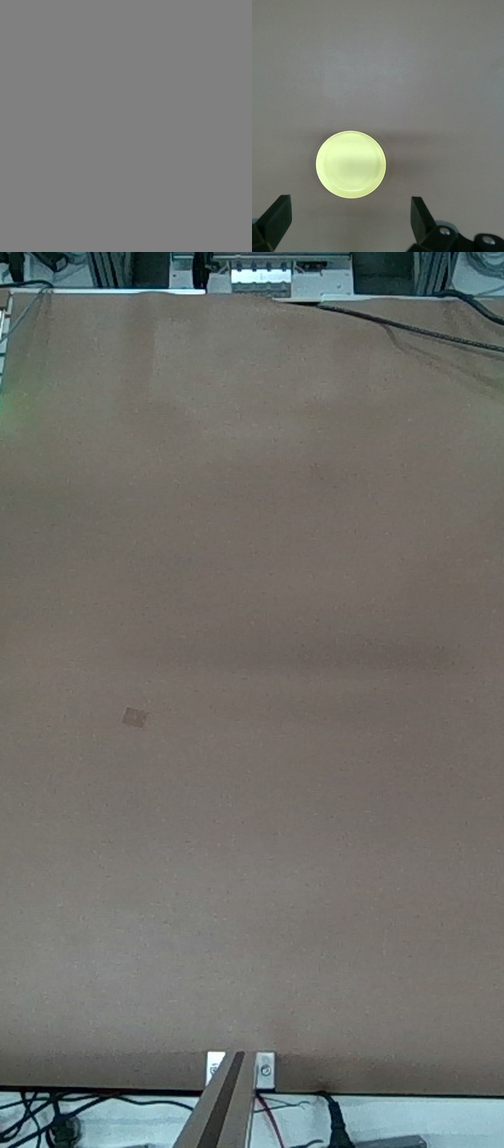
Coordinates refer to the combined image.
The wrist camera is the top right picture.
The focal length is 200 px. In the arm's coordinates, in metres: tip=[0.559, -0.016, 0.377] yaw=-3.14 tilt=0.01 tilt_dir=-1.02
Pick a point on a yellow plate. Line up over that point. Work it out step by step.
Yellow plate: at (351, 164)
Where the gripper would land: (361, 134)
Error right in the image ≈ -0.029 m
Error up in the image ≈ -0.083 m
Image right, in the arm's axes = (cos(yaw), sin(yaw)) = (cos(-3.14), sin(-3.14)) = (-1.000, -0.002)
Image up, in the arm's axes = (-sin(yaw), cos(yaw)) = (0.002, -1.000)
Move = error right × image right + error up × image up = -0.029 × (-1.000, -0.002) + (-0.083) × (0.002, -1.000) = (0.029, 0.083) m
Target = tip + move = (0.559, -0.016) + (0.029, 0.083) = (0.588, 0.067) m
Distance to move = √(0.029² + 0.083²) = 0.088 m
Lined up before the move (within 0.02 m)? 0.088 ≥ 0.02, so no
